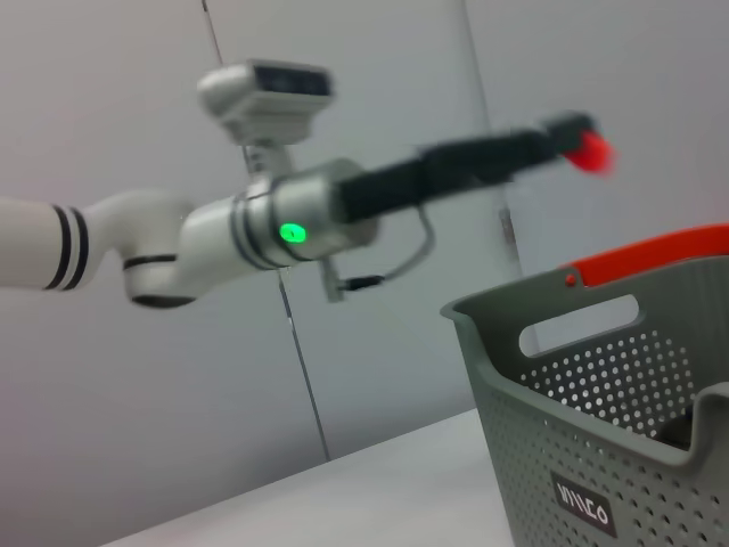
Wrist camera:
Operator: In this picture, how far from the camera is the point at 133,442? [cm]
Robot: 84.2
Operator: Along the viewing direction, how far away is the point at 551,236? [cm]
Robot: 80.8
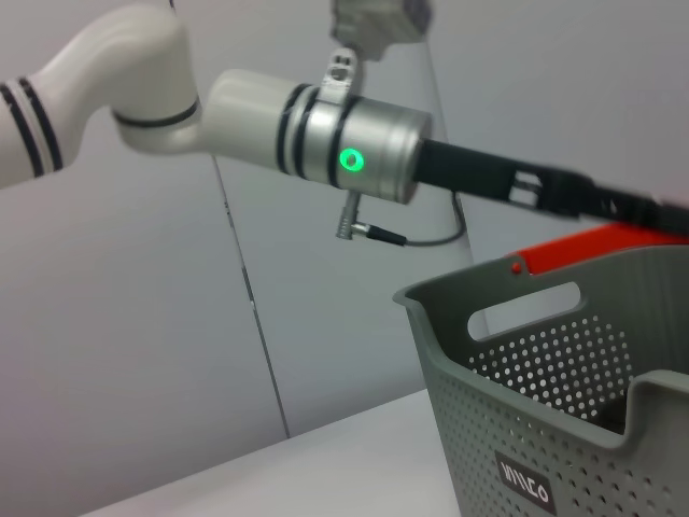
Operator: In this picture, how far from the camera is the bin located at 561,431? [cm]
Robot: 31.2
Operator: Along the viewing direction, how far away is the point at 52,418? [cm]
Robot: 81.7
